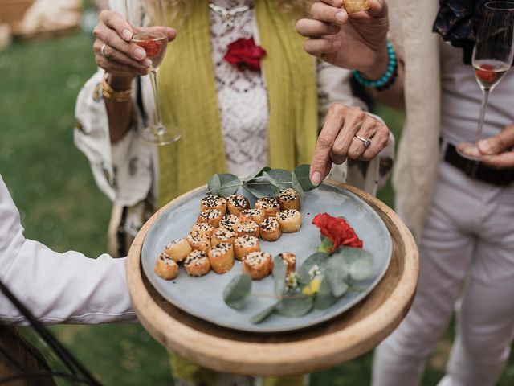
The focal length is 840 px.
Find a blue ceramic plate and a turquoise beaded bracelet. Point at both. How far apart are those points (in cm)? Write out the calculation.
Blue ceramic plate: pixel (298, 244), depth ≈ 105.9 cm
Turquoise beaded bracelet: pixel (386, 75), depth ≈ 144.9 cm
Gap in the image plane ≈ 31.7 cm
Depth gap = 144.9 - 105.9 = 39.0 cm
Total distance = sqrt(gap in the image plane^2 + depth gap^2) = sqrt(31.7^2 + 39.0^2) = 50.3 cm
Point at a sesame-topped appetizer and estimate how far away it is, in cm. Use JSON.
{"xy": [222, 257], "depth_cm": 101.5}
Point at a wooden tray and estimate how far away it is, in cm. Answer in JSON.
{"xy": [283, 345], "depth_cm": 91.8}
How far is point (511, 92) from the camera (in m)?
1.388
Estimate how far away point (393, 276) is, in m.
1.012
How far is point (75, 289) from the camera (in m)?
1.050
